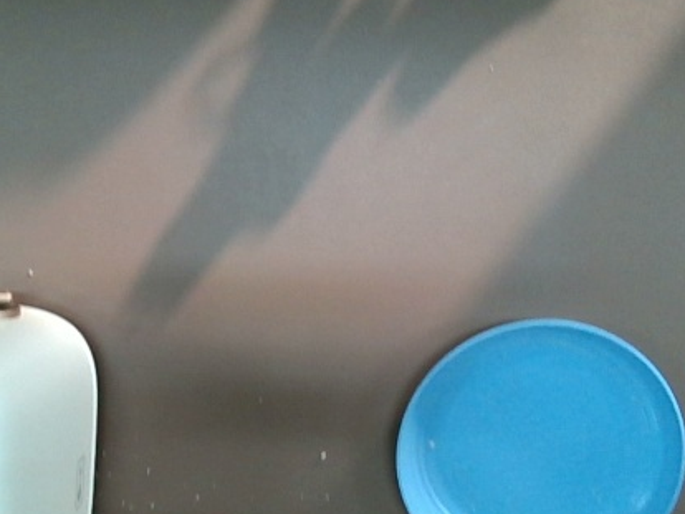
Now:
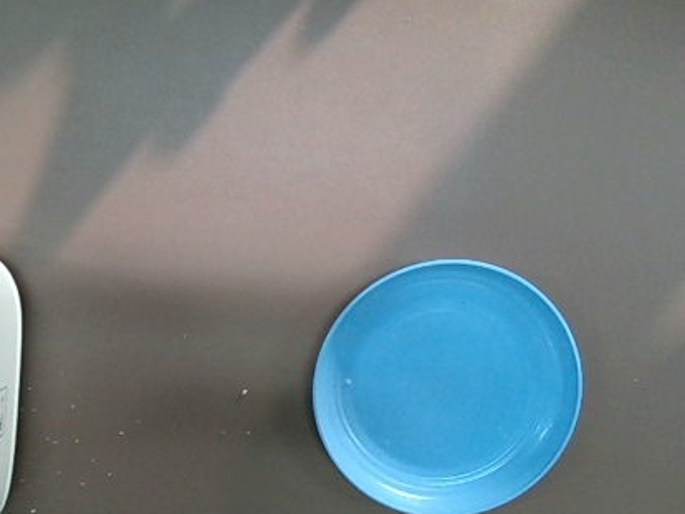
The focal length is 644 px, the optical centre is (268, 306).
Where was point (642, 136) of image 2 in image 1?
out of view
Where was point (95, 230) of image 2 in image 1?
[169, 294]
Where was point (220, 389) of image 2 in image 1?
[299, 453]
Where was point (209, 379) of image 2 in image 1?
[287, 443]
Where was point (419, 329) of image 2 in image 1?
[507, 390]
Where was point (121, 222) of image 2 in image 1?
[195, 285]
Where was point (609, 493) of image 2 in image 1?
out of view
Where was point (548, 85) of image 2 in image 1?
[643, 131]
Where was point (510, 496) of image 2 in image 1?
out of view
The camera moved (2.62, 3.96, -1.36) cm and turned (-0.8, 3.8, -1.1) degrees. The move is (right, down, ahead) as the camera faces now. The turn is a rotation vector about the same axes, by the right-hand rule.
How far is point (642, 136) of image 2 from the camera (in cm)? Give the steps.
Same point in image 1: out of view, so can't triangulate
Depth by eye ~ 46.8 cm
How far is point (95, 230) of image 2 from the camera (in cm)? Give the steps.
Same point in image 1: (169, 294)
Lens distortion: small
Corrected for the turn = (169, 294) rotated by (0.8, -3.8, 1.1) degrees = (125, 282)
Parallax in y = 282 - 230 = 52 px
Pixels from centre = 282 - 306 = -24 px
Depth = (focal length * move down - pixels from centre * move ahead) / parallax = (644 * 3.96 - (-24) * (-1.36)) / 52 = (2550.24 - 32.64) / 52 = 2517.6 / 52 = 48.4 cm
